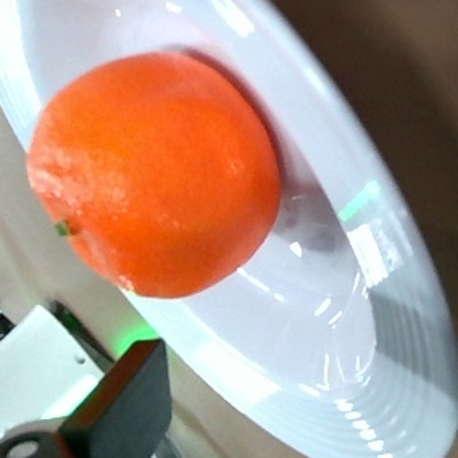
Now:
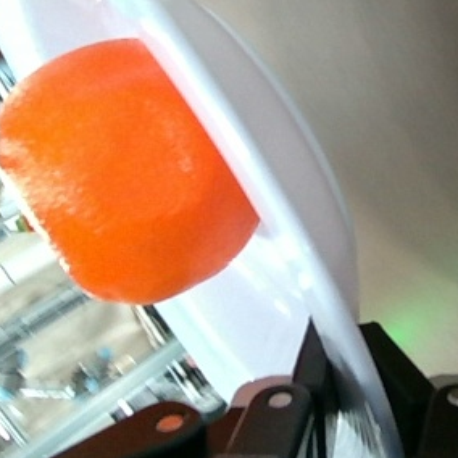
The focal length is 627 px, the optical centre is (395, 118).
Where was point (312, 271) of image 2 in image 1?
moved
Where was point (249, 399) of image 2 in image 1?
on the gripper
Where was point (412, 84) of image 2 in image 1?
hidden
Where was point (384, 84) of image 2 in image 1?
hidden
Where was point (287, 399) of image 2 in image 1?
on the gripper
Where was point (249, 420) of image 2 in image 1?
on the gripper
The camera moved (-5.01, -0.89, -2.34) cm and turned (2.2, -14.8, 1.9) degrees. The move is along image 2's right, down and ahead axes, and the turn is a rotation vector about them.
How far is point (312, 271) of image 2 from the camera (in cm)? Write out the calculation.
In image 1: it moved, so can't triangulate
Depth by eye: about 11.5 cm
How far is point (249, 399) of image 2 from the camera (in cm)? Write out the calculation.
In image 1: it moves with the camera, so can't triangulate
Depth by eye: about 11.9 cm
